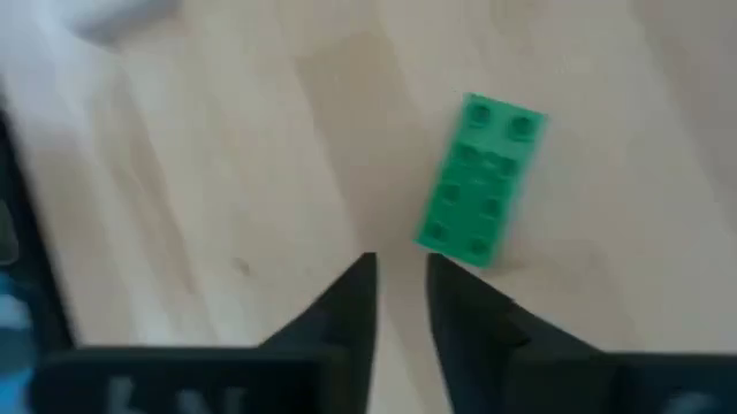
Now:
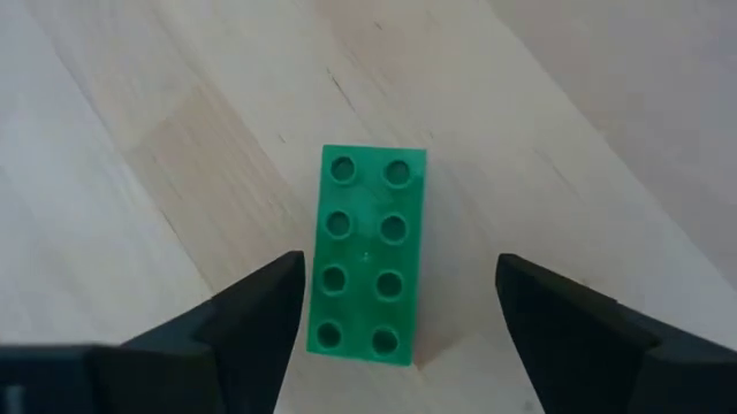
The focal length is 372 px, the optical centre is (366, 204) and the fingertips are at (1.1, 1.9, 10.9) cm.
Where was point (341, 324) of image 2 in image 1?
[447, 227]
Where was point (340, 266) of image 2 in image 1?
[459, 185]
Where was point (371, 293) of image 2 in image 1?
[476, 210]
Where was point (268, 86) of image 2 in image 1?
[425, 37]
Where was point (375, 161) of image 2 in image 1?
[508, 114]
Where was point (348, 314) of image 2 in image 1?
[454, 221]
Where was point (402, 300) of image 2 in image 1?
[497, 220]
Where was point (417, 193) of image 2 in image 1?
[531, 145]
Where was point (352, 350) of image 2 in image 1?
[451, 247]
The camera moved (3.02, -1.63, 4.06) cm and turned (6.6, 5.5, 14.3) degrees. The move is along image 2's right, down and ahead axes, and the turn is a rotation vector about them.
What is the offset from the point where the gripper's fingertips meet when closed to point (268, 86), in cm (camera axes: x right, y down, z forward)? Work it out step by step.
In image 1: (425, 37)
Lens distortion: small
With the camera's turn undone = (425, 37) rotated by (-6.6, -5.5, -14.3) degrees = (352, 82)
Shift in x = 352 - 268 = 84 px
Pixels from centre = 352 - 366 = -14 px
Depth = (focal length * move right - pixels from centre * move ahead) / shift = (372 * 3.02 - (-14) * 4.06) / 84 = (1123.44 - (-56.84)) / 84 = 1180.28 / 84 = 14.1 cm
Right of the camera = (x - centre x) * depth / focal length = (268 - 366) * 14.1 / 372 = -3.7 cm
Down from the camera = (y - centre y) * depth / focal length = (86 - 204) * 14.1 / 372 = -4.5 cm
From the fingertips = (right, down, depth) - fingertips = (-3.7, -4.5, 14.1) - (1.1, 1.9, 10.9) = (-4.8, -6.4, 3.2) cm
Between the fingers? no
